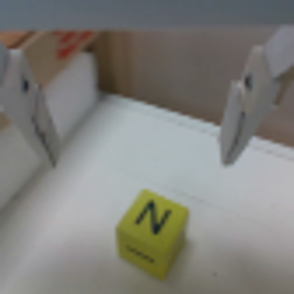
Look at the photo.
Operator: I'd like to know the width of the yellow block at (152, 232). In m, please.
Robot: I'd estimate 0.035 metres.
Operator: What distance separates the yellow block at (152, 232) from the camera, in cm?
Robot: It's about 21.7 centimetres away.
